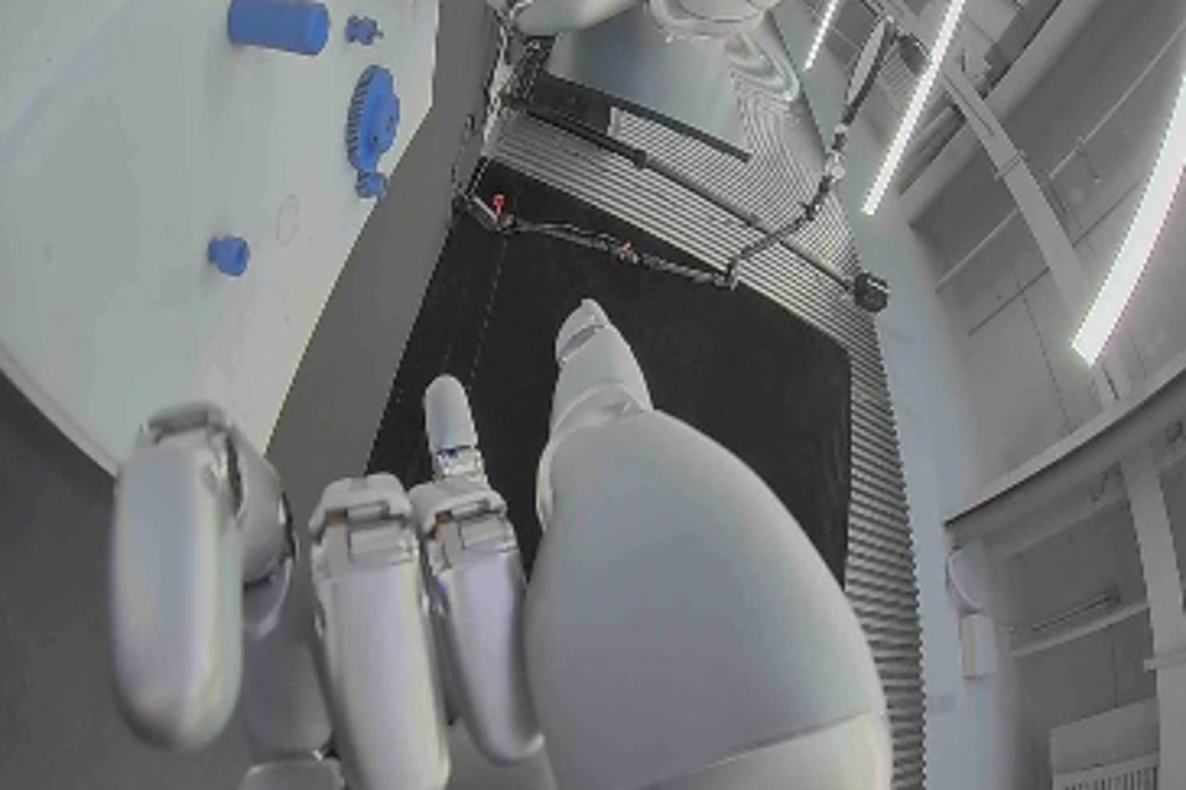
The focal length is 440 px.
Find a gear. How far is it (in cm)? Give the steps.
Position in the image: (365, 121)
Edges: (372, 66), (372, 196)
Apparent size = 196 − 66 = 130 px
Actual size ≈ 7.7 cm
Depth = focal length × actual size ÷ apparent size = 440 × 7.7 ÷ 130 = 26.1 cm
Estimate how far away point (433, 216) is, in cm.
61.1
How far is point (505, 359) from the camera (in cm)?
97.3
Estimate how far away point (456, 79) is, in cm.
49.2
